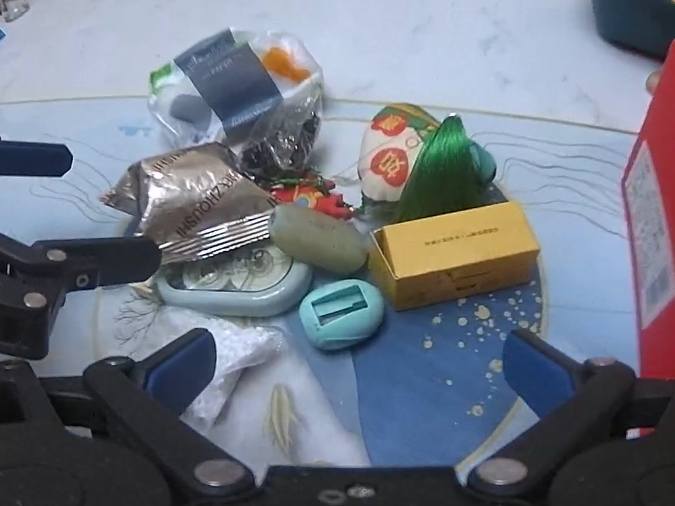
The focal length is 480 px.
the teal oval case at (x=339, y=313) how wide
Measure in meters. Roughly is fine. 0.04 meters
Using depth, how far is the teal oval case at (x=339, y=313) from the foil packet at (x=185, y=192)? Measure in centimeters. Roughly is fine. 10 centimeters
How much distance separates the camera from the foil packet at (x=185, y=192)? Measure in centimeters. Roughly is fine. 23 centimeters
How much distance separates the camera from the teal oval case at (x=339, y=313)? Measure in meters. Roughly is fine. 0.22 meters
